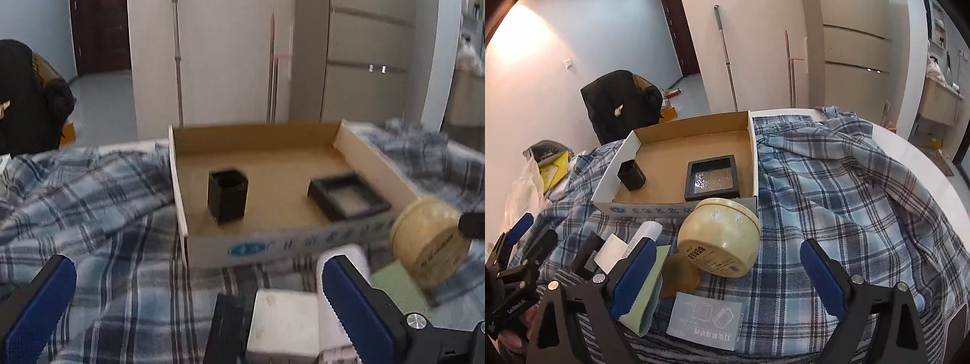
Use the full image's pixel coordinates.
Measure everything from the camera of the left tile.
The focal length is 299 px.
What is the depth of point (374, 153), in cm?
31.3
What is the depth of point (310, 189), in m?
0.300
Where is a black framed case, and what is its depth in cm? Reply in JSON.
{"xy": [348, 196], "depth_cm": 29.7}
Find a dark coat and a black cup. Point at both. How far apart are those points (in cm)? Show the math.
Dark coat: at (7, 95), depth: about 111.2 cm
Black cup: at (227, 195), depth: about 25.4 cm
Difference in the image plane: about 96.4 cm
Depth difference = 111.2 - 25.4 = 85.8 cm
Total distance = sqrt(difference in the image plane^2 + depth difference^2) = sqrt(96.4^2 + 85.8^2) = 129.1 cm
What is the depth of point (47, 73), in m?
1.227
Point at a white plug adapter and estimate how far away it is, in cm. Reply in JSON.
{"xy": [283, 326], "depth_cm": 16.5}
